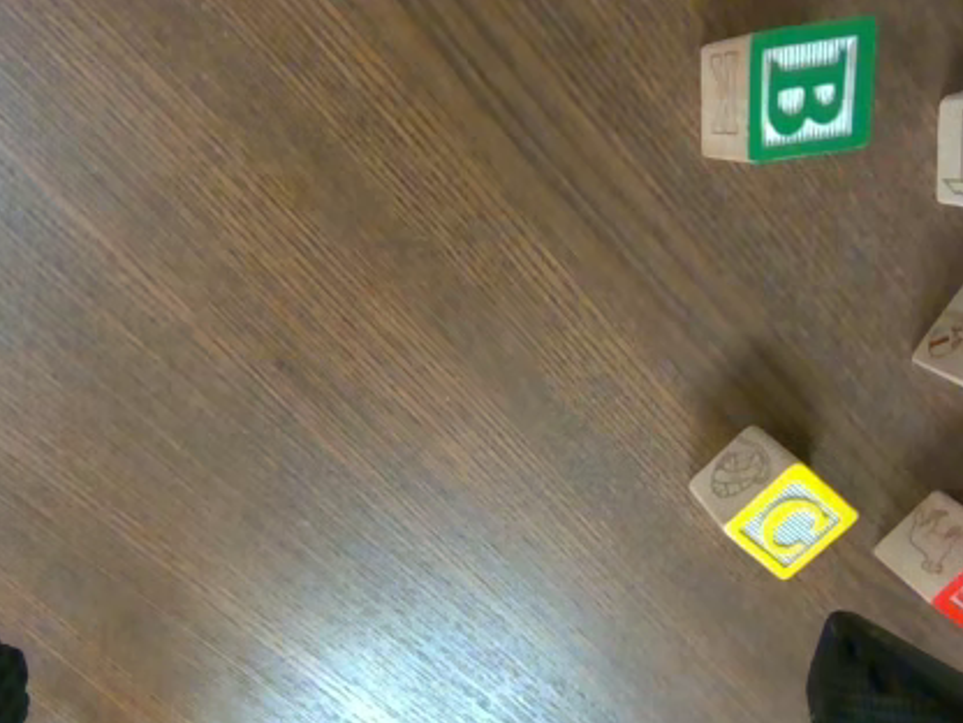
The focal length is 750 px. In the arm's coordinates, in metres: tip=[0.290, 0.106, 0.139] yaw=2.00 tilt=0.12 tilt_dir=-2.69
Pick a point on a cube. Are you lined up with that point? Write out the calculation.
Cube: pixel (788, 77)
Going straight down, the gripper lands at: (394, 357)
Offset right in the picture ≈ 0.095 m
Offset up in the picture ≈ 0.081 m
Picture right, in the arm's axes = (cos(yaw), sin(yaw)) = (cos(2.00), sin(2.00)) = (-0.416, 0.909)
Picture up, in the arm's axes = (-sin(yaw), cos(yaw)) = (-0.909, -0.416)
Move = offset right · picture right + offset up · picture up = 0.095 · (-0.416, 0.909) + 0.081 · (-0.909, -0.416) = (-0.113, 0.053) m
New position = tip + move = (0.290, 0.106) + (-0.113, 0.053) = (0.177, 0.159) m
Distance to move = √((-0.113)² + 0.053²) = 0.125 m
Lined up (within 0.02 m)? 0.125 ≥ 0.02, so no
